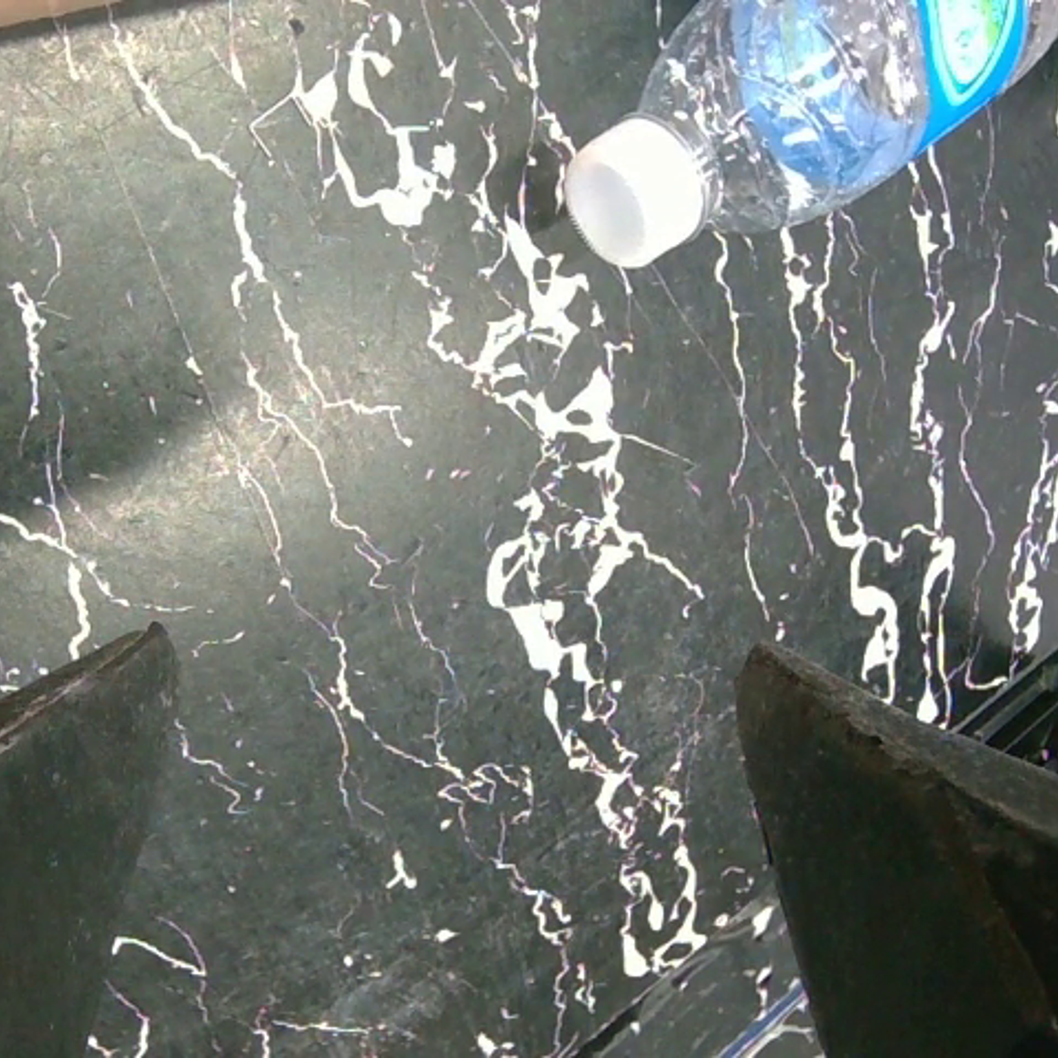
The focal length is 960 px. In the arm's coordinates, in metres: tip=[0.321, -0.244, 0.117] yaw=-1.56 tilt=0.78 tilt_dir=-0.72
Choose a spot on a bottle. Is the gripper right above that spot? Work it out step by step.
Bottle: pixel (807, 89)
Going straight down, the gripper lands at: (231, 507)
Gap right in the image ≈ 0.122 m
Gap up in the image ≈ 0.093 m
Image right, in the arm's axes = (cos(yaw), sin(yaw)) = (cos(-1.56), sin(-1.56)) = (0.011, -1.000)
Image up, in the arm's axes = (-sin(yaw), cos(yaw)) = (1.000, 0.011)
Move = gap right × image right + gap up × image up = 0.122 × (0.011, -1.000) + 0.093 × (1.000, 0.011) = (0.094, -0.121) m
Goal = tip + move = (0.321, -0.244) + (0.094, -0.121) = (0.415, -0.365) m
Length of the move = √(0.094² + (-0.121)²) = 0.153 m
Lined up (within 0.02 m)? 0.153 ≥ 0.02, so no
